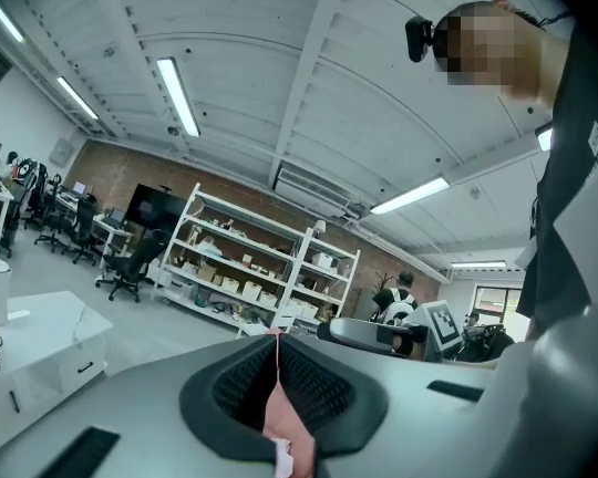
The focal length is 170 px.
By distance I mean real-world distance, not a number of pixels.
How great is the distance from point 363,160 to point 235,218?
2.547 meters

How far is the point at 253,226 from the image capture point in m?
3.352

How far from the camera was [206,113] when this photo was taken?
2.122 metres

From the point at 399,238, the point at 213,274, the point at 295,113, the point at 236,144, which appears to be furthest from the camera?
the point at 399,238

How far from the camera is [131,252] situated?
2.484 m

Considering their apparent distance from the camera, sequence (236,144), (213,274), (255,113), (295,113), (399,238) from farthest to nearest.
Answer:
(399,238) > (236,144) > (213,274) > (255,113) > (295,113)

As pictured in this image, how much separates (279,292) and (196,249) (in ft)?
5.607

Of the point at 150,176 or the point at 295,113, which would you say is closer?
the point at 295,113

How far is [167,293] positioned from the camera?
212.1 centimetres

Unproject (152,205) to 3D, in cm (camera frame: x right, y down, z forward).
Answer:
(-276.1, -70.5, 248.0)

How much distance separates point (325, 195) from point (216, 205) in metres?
2.050

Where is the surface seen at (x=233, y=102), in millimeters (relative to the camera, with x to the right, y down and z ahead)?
(-846, -1915, 1865)

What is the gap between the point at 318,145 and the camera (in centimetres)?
236.7

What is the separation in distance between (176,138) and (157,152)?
0.769 meters

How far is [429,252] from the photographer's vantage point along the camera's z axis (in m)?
3.851

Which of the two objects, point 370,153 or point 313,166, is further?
point 313,166

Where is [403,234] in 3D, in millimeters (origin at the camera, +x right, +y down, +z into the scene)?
(2681, -157, 4015)

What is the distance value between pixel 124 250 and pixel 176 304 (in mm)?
1716

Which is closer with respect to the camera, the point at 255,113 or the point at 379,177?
the point at 255,113

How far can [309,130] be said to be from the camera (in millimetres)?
2120

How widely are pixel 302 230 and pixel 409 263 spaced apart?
3.399m

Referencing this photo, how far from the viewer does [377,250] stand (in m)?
4.229

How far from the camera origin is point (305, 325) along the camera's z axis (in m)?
3.007
